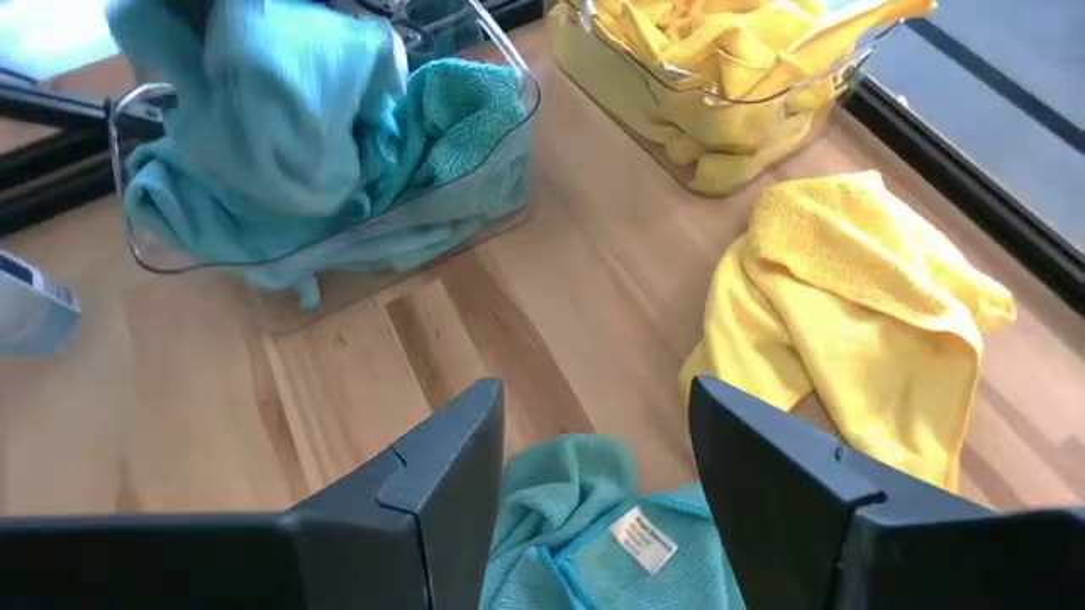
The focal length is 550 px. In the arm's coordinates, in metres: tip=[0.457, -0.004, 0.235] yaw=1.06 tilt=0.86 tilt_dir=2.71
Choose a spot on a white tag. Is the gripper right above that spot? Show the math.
White tag: at (634, 532)
Spot straight below the gripper: (609, 529)
Error right in the image ≈ 0.014 m
Error up in the image ≈ -0.002 m
Image right, in the arm's axes = (cos(yaw), sin(yaw)) = (cos(1.06), sin(1.06)) = (0.489, 0.872)
Image up, in the arm's axes = (-sin(yaw), cos(yaw)) = (-0.872, 0.489)
Move = error right · image right + error up · image up = 0.014 · (0.489, 0.872) + (-0.002) · (-0.872, 0.489) = (0.009, 0.011) m
New position = tip + move = (0.457, -0.004) + (0.009, 0.011) = (0.466, 0.007) m
Distance to move = √(0.009² + 0.011²) = 0.014 m
Lined up (within 0.02 m)? 0.014 < 0.02, so yes
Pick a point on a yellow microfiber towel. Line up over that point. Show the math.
Yellow microfiber towel: at (853, 305)
Spot straight below the gripper: (609, 529)
Error right in the image ≈ 0.163 m
Error up in the image ≈ 0.135 m
Image right, in the arm's axes = (cos(yaw), sin(yaw)) = (cos(1.06), sin(1.06)) = (0.489, 0.872)
Image up, in the arm's axes = (-sin(yaw), cos(yaw)) = (-0.872, 0.489)
Move = error right · image right + error up · image up = 0.163 · (0.489, 0.872) + 0.135 · (-0.872, 0.489) = (-0.038, 0.208) m
New position = tip + move = (0.457, -0.004) + (-0.038, 0.208) = (0.419, 0.204) m
Distance to move = √((-0.038)² + 0.208²) = 0.211 m
Lined up before the move (within 0.02 m)? 0.211 ≥ 0.02, so no
